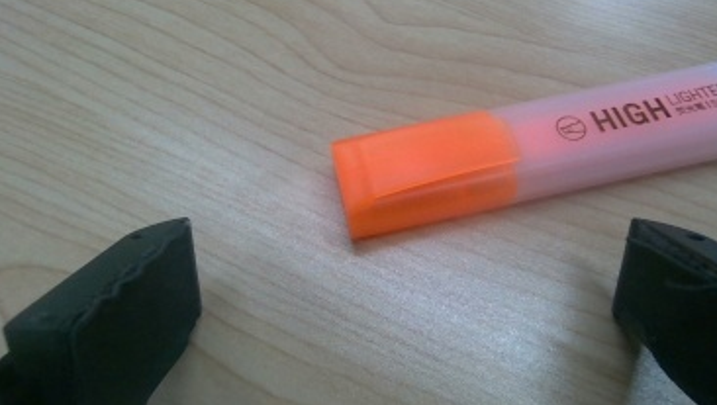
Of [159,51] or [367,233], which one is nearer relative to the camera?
[367,233]

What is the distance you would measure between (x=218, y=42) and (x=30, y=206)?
7.0 cm

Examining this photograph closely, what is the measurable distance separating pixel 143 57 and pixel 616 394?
0.505 feet

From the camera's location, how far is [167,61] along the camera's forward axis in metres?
0.132

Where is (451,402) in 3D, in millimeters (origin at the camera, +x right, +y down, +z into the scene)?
(19, 41, 86)

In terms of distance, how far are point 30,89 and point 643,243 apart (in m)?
0.162

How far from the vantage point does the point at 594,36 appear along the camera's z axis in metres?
0.133

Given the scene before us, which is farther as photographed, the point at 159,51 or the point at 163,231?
the point at 159,51

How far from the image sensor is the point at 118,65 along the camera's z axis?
0.131m

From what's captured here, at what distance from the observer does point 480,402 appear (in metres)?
0.086

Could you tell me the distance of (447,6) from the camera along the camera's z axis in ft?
0.462

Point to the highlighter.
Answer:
(549, 145)

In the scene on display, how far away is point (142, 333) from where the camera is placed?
0.218ft

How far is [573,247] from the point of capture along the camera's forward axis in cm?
10.1

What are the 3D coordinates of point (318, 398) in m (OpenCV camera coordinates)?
(-0.008, 0.040, 0.087)

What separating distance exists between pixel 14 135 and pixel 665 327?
16.1cm

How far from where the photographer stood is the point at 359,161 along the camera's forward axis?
0.098m

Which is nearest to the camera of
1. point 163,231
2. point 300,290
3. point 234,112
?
point 163,231
